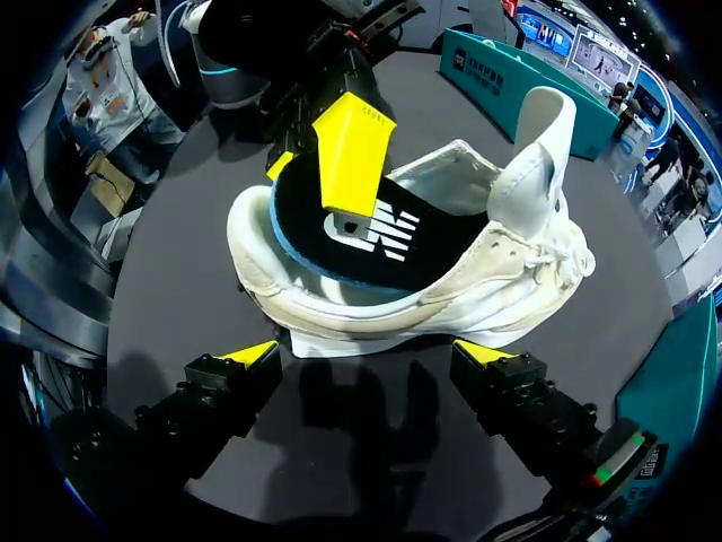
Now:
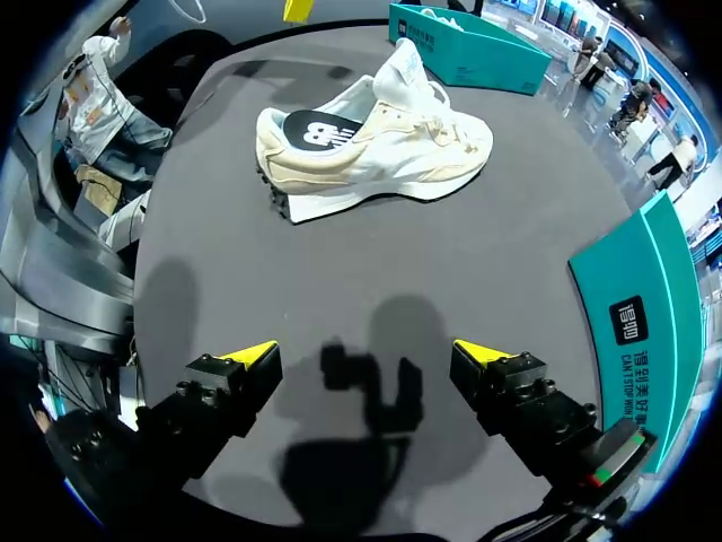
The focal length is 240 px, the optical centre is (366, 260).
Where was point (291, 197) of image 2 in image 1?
[296, 333]
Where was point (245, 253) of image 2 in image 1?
hidden
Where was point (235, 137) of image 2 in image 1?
[236, 179]
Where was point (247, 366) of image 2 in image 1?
on the gripper
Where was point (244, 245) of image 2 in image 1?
hidden
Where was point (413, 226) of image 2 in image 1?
hidden
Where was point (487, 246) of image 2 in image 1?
hidden
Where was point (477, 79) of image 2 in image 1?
hidden
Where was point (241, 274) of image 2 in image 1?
hidden
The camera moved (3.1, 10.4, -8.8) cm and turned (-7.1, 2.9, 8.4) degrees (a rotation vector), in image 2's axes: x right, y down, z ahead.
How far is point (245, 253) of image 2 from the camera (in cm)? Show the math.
Same point in image 1: hidden, so can't triangulate
Depth by eye ≈ 25.0 cm
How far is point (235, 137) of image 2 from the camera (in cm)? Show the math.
Same point in image 1: (236, 179)
Lens distortion: too large to triangulate
Depth by eye ≈ 32.8 cm
